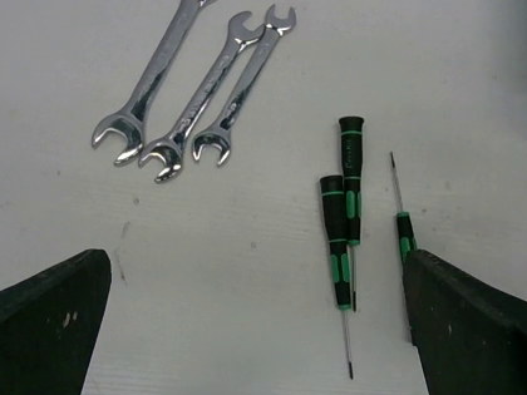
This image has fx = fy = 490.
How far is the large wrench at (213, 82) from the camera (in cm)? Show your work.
Actual span ≈ 12.8 cm
Opposite edges: (161, 161), (249, 30)
Span in the image = √((249 - 161)² + (161 - 30)²) = 158 px
Distance = focal length × actual span / span in the image = 490 × 12.8 / 158 = 39.7 cm
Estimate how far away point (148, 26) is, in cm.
38.7
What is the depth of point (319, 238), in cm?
36.6
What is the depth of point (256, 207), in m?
0.367
